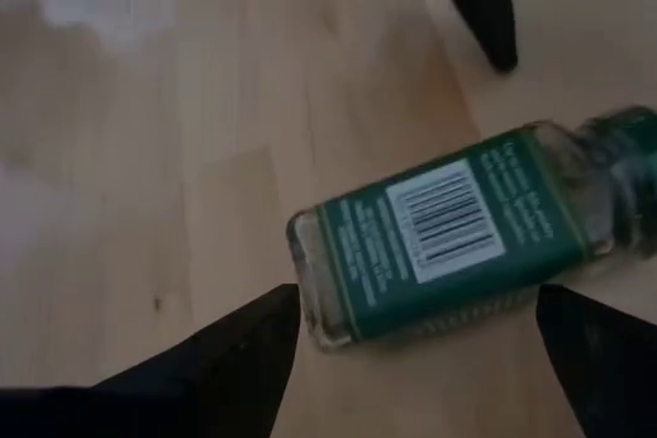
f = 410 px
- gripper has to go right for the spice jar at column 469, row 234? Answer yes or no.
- Yes
